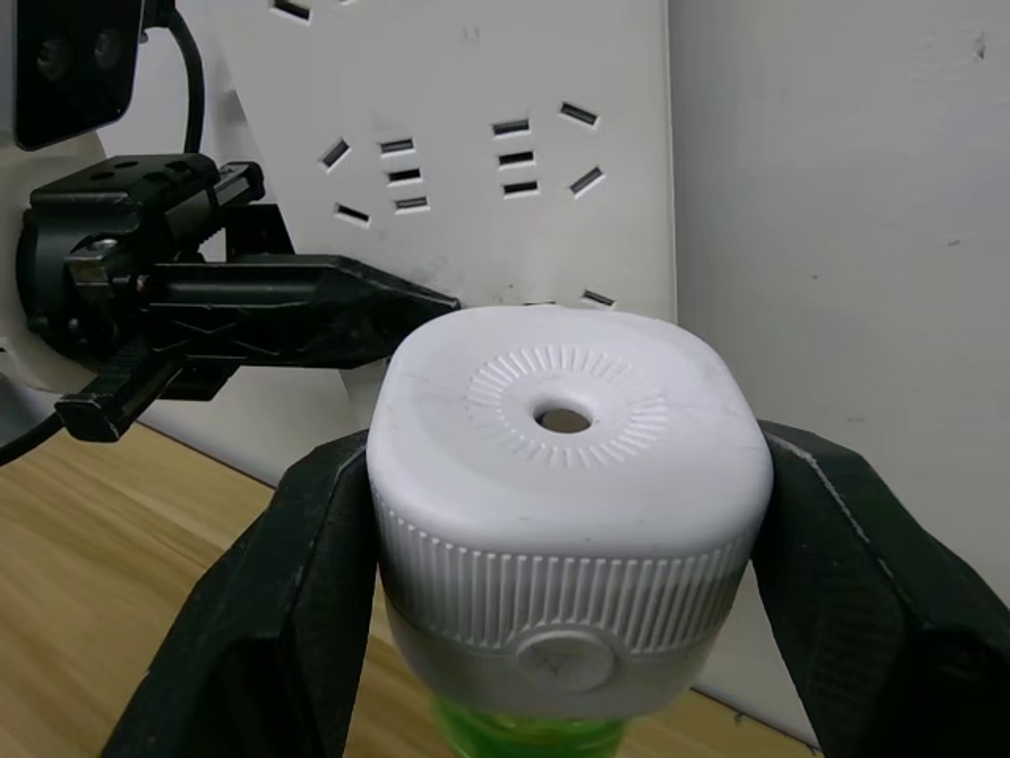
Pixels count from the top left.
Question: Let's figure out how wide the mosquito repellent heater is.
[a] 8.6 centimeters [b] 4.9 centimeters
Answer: b

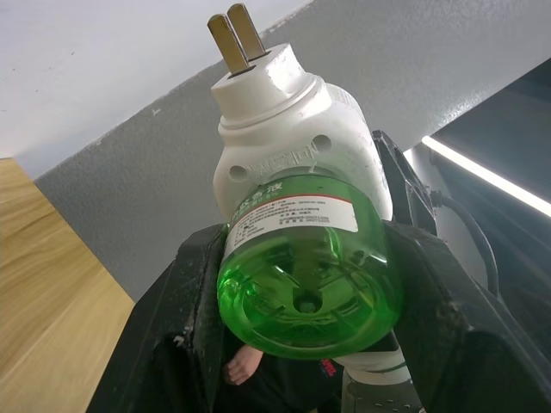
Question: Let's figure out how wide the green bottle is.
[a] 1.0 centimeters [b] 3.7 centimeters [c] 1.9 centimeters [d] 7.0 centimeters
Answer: b

